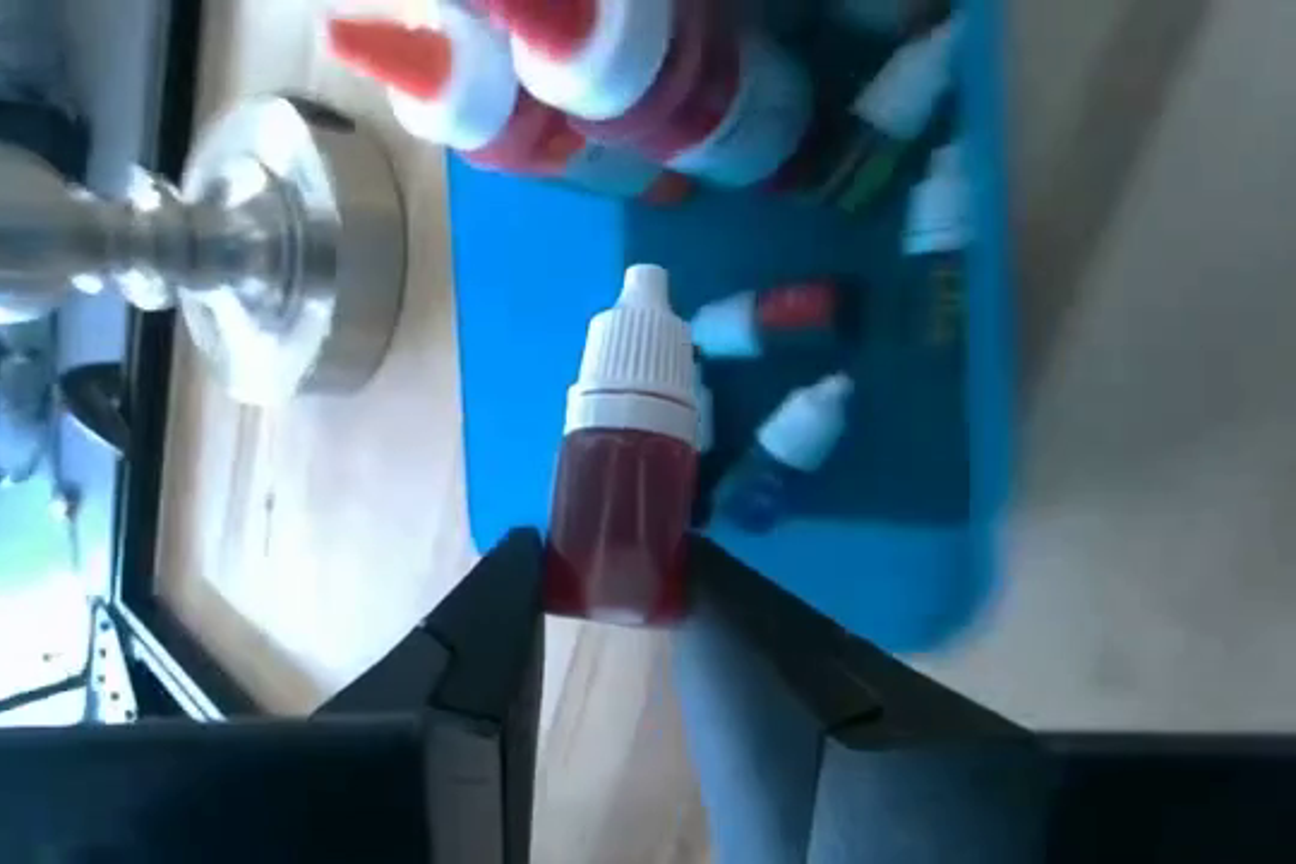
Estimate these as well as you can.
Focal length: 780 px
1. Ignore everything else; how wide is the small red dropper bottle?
1.7 cm.
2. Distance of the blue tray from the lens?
18.9 cm.
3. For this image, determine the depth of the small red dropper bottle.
9.6 cm.
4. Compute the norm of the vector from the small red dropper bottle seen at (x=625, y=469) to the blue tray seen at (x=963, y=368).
13.2 cm.
